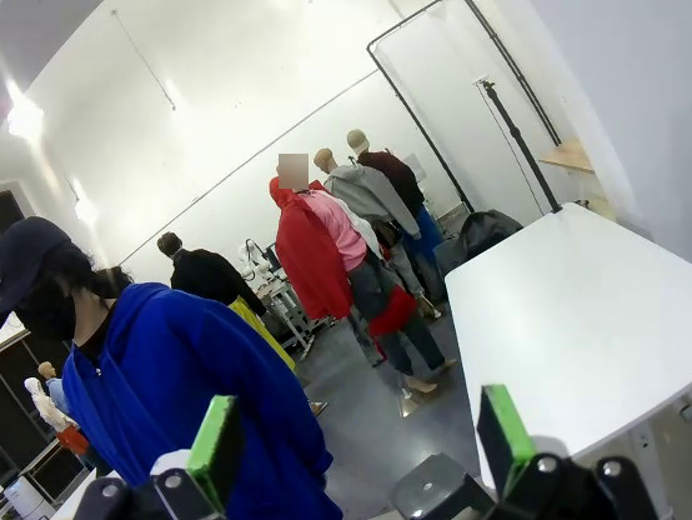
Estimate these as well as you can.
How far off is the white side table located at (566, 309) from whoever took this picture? 0.97 meters
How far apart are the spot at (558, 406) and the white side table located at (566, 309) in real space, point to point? 0.33 meters
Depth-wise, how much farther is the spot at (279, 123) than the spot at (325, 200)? 2.05 meters
